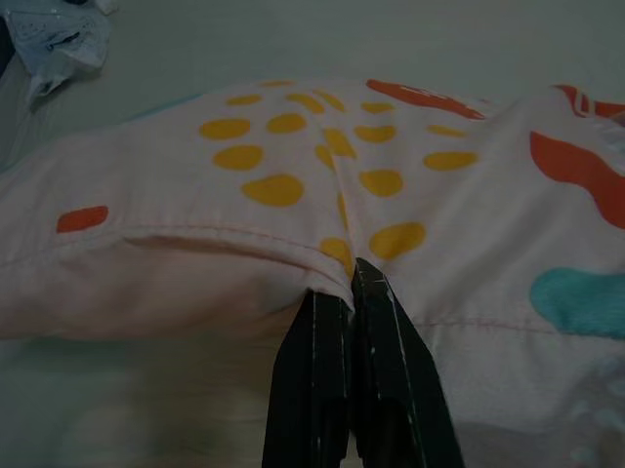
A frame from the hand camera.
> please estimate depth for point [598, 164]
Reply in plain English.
Point [598, 164] is at a depth of 15.6 cm.
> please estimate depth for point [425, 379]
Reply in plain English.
Point [425, 379] is at a depth of 6.9 cm.
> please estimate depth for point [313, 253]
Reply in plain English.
Point [313, 253] is at a depth of 9.0 cm.
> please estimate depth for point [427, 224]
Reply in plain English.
Point [427, 224] is at a depth of 12.4 cm.
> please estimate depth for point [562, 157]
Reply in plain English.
Point [562, 157] is at a depth of 15.6 cm.
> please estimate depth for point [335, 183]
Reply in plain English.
Point [335, 183] is at a depth of 12.2 cm.
